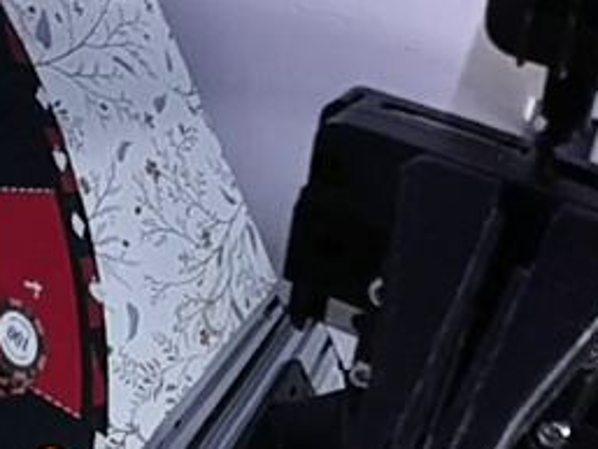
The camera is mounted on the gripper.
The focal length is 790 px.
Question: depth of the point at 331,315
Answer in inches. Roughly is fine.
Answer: 8 inches from the camera.

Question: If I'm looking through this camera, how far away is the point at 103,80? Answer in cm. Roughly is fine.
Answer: I'd estimate 56 centimetres.

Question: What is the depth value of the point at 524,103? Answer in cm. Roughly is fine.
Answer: I'd say 16 centimetres.

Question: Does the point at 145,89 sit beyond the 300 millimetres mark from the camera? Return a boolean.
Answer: true

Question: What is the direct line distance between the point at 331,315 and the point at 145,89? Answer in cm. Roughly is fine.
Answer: About 45 centimetres.

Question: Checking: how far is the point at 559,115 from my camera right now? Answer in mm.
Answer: Somewhere near 160 millimetres.

